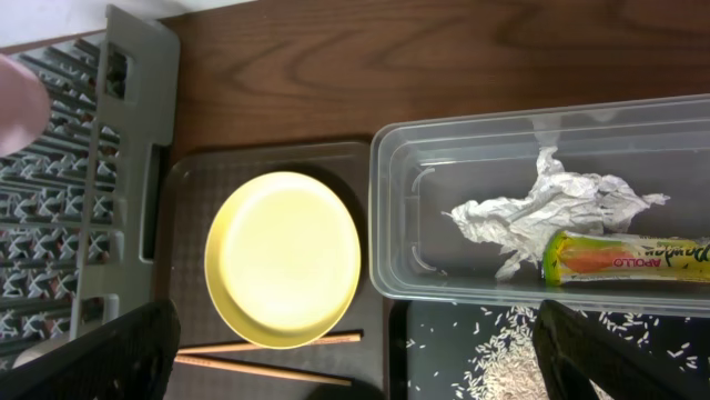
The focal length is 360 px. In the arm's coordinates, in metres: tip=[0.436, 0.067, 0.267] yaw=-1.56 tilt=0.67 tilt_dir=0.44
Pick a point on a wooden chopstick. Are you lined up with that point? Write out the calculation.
Wooden chopstick: at (230, 366)
Where the gripper would land if it went straight down: (429, 286)
Offset right in the image ≈ -0.234 m
Offset up in the image ≈ -0.099 m
Image right, in the arm's axes = (cos(yaw), sin(yaw)) = (cos(-1.56), sin(-1.56)) = (0.011, -1.000)
Image up, in the arm's axes = (-sin(yaw), cos(yaw)) = (1.000, 0.011)
Move = offset right · image right + offset up · image up = -0.234 · (0.011, -1.000) + (-0.099) · (1.000, 0.011) = (-0.102, 0.233) m
Goal = tip + move = (0.436, 0.067) + (-0.102, 0.233) = (0.334, 0.300) m
Distance to move = √((-0.102)² + 0.233²) = 0.254 m
Lined up (within 0.02 m)? 0.254 ≥ 0.02, so no
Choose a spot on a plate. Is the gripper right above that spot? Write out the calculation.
Plate: at (282, 251)
Where the gripper would land if it went straight down: (429, 286)
Offset right in the image ≈ -0.171 m
Offset up in the image ≈ 0.029 m
Image right, in the arm's axes = (cos(yaw), sin(yaw)) = (cos(-1.56), sin(-1.56)) = (0.011, -1.000)
Image up, in the arm's axes = (-sin(yaw), cos(yaw)) = (1.000, 0.011)
Move = offset right · image right + offset up · image up = -0.171 · (0.011, -1.000) + 0.029 · (1.000, 0.011) = (0.027, 0.171) m
Goal = tip + move = (0.436, 0.067) + (0.027, 0.171) = (0.463, 0.238) m
Distance to move = √(0.027² + 0.171²) = 0.173 m
Lined up (within 0.02 m)? 0.173 ≥ 0.02, so no
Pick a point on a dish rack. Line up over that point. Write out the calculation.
Dish rack: at (104, 98)
Where the gripper would land if it went straight down: (429, 286)
Offset right in the image ≈ -0.349 m
Offset up in the image ≈ 0.195 m
Image right, in the arm's axes = (cos(yaw), sin(yaw)) = (cos(-1.56), sin(-1.56)) = (0.011, -1.000)
Image up, in the arm's axes = (-sin(yaw), cos(yaw)) = (1.000, 0.011)
Move = offset right · image right + offset up · image up = -0.349 · (0.011, -1.000) + 0.195 · (1.000, 0.011) = (0.191, 0.351) m
Goal = tip + move = (0.436, 0.067) + (0.191, 0.351) = (0.627, 0.418) m
Distance to move = √(0.191² + 0.351²) = 0.400 m
Lined up to begin with (within 0.02 m)? 0.400 ≥ 0.02, so no
